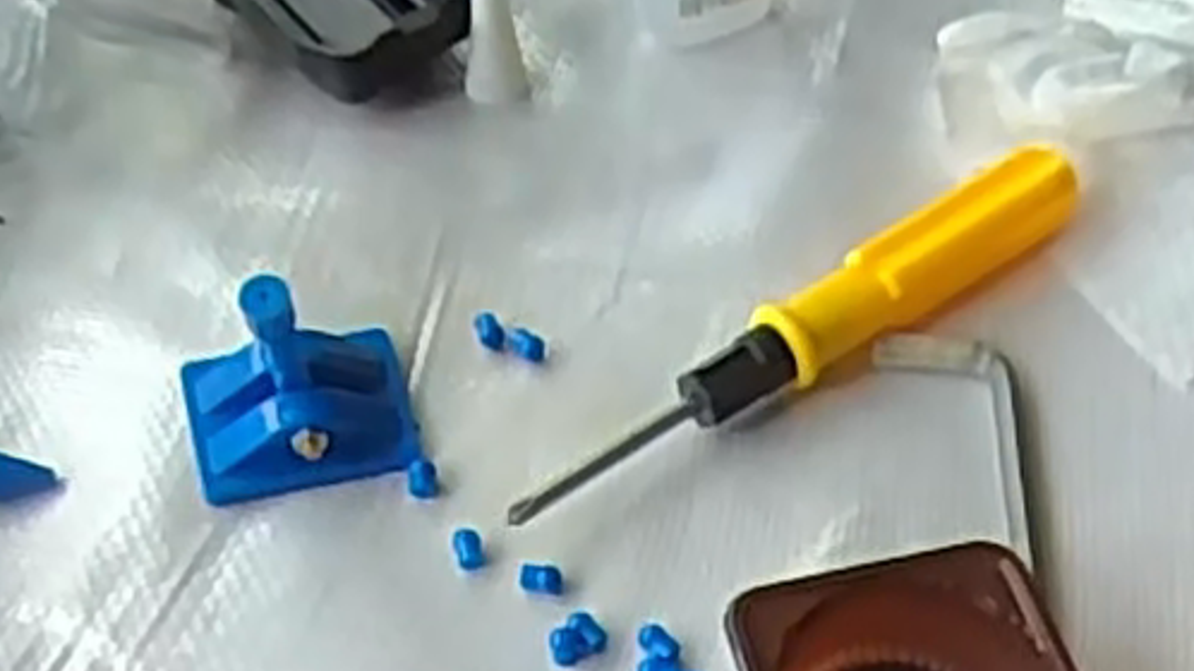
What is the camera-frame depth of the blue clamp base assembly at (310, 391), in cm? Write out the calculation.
Edge pixels: (181, 390), (409, 390)
Real size across the line of sight ≈ 4.6 cm
Size in pixels = 409 − 181 = 228 px
Focal length ≈ 1710 px
Distance = focal length × real size / size in pixels = 1710 × 4.6 / 228 = 34.5 cm
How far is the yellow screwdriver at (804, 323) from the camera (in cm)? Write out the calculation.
Edge pixels: (511, 525), (1075, 168)
Real size across the line of sight ≈ 13.6 cm
Size in pixels = √((1075 − 511)² + (525 − 168)²) = 667 px
Distance = focal length × real size / size in pixels = 1710 × 13.6 / 667 = 34.9 cm
